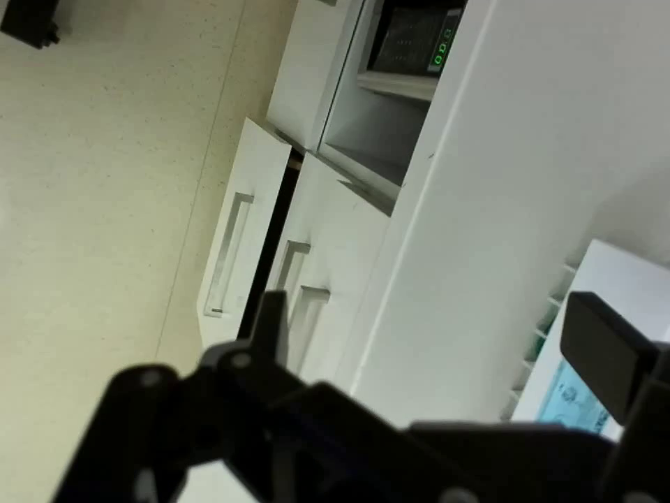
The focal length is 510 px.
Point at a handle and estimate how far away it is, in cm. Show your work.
Location: (213, 309)
Endpoints: (212, 316), (244, 193)
Size in the image = sqrt((244 - 212)^2 + (316 - 193)^2) = 127 px
Actual size: about 24.1 cm
Distance from the camera = focal length * actual size / size in the image = 510 * 24.1 / 127 = 96.8 cm
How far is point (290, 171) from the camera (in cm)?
87.0
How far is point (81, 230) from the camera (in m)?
1.266
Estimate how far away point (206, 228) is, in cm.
136.0
